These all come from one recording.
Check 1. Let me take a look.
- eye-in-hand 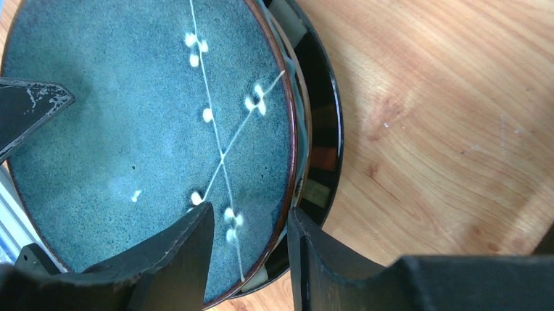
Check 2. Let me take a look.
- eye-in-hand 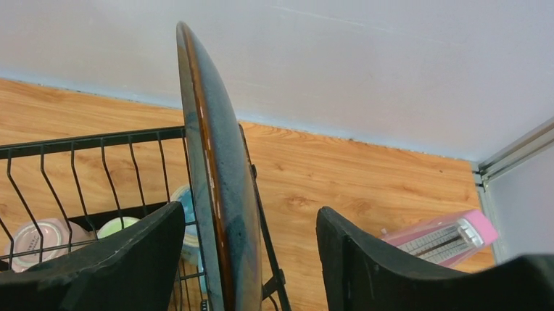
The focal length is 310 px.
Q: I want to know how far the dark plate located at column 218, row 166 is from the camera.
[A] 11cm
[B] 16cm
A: [A]
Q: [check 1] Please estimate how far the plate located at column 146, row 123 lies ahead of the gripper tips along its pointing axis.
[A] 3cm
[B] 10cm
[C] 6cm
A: [C]
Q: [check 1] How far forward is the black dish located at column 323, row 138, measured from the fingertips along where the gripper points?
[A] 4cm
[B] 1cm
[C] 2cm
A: [A]
